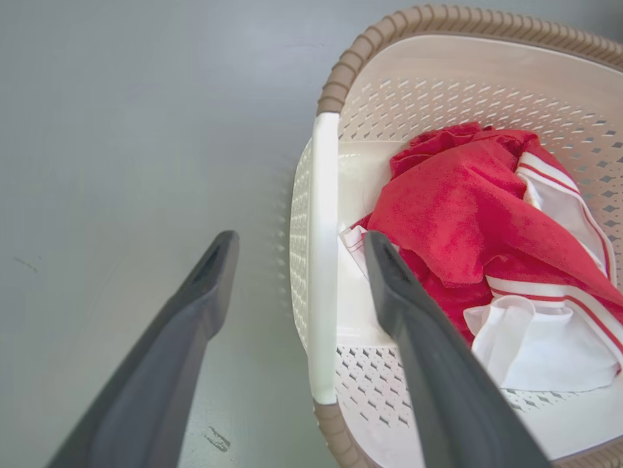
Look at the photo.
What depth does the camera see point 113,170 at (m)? 0.244 metres
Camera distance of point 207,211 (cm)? 26.9 centimetres
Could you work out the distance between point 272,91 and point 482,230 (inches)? 7.8 inches
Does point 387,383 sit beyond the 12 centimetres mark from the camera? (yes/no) Yes
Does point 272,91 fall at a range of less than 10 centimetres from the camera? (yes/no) No
